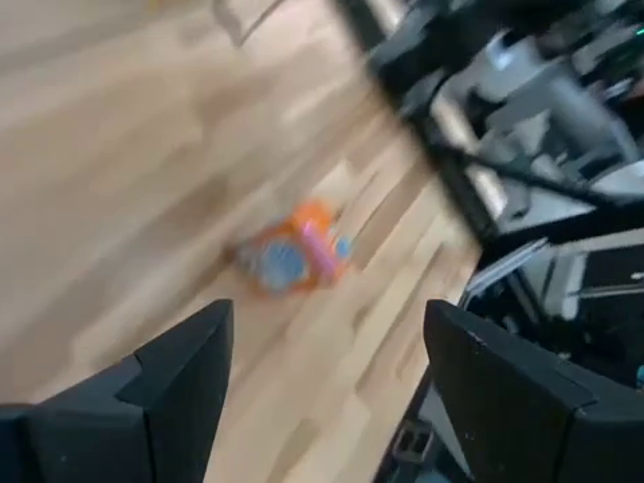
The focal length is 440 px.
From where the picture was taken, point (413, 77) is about 73.4 centimetres away.
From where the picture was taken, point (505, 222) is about 88.6 centimetres away.
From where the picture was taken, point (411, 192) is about 73.9 centimetres away.
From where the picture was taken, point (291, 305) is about 51.4 centimetres away.
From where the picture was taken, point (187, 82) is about 48.6 centimetres away.
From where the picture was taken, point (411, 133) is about 78.2 centimetres away.
